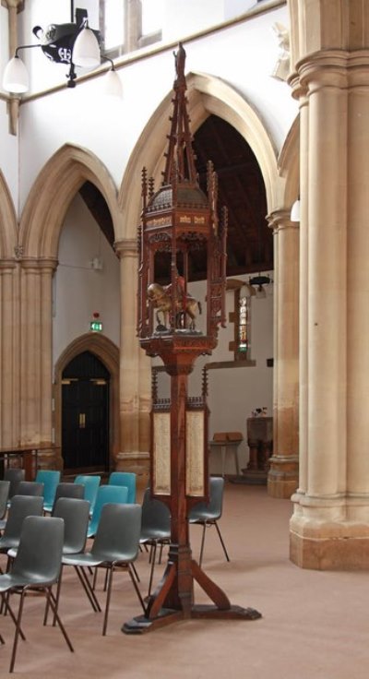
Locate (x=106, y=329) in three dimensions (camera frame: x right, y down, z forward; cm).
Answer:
(-152, -19, 1739)

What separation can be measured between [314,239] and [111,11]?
28.6 feet

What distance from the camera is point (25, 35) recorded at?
50.6ft

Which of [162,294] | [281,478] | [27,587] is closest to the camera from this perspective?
[27,587]

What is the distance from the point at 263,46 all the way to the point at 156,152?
2388 millimetres

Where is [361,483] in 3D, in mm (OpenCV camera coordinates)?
(1430, 1168, 7207)

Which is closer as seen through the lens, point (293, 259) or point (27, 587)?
point (27, 587)

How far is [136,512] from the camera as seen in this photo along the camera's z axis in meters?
5.77

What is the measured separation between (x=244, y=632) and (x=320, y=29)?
15.8 feet

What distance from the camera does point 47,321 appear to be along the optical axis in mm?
15500

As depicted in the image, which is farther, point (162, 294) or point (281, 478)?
point (281, 478)

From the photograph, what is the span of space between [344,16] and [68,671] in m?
5.55

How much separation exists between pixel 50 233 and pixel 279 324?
17.0 feet

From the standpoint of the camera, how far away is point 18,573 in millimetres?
5168

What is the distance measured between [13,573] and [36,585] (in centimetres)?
34

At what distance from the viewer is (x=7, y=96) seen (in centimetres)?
1526

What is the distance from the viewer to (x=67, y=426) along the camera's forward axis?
17.0 metres

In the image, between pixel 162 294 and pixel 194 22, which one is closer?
pixel 162 294

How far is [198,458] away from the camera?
5613mm

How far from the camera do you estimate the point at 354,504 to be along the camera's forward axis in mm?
7164

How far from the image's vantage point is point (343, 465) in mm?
7254

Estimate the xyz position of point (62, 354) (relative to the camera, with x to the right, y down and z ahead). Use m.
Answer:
(-2.26, 0.28, 16.44)

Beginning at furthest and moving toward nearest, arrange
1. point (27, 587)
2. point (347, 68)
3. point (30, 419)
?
point (30, 419), point (347, 68), point (27, 587)
